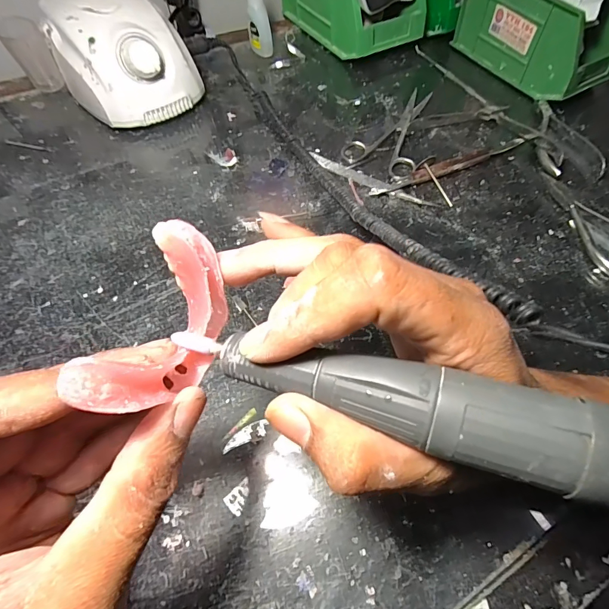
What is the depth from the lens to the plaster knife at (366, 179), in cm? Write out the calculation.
Opposite edges: (311, 155), (437, 206)
Real span across the line of sight ≈ 12.1 cm
Apparent span = √((437 − 311)² + (206 − 155)²) = 136 px
Focal length ≈ 380 px
Distance = focal length × real span / apparent span = 380 × 12.1 / 136 = 33.8 cm
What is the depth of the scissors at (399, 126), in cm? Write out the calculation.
Opposite edges: (349, 164), (432, 95)
Real span across the line of sight ≈ 10.9 cm
Apparent span = √((432 − 349)² + (164 − 95)²) = 108 px
Distance = focal length × real span / apparent span = 380 × 10.9 / 108 = 38.4 cm
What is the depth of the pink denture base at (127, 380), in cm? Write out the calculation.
Opposite edges: (199, 230), (81, 410)
Real span across the line of sight ≈ 7.5 cm
Apparent span = √((199 − 81)² + (410 − 230)²) = 215 px
Distance = focal length × real span / apparent span = 380 × 7.5 / 215 = 13.3 cm
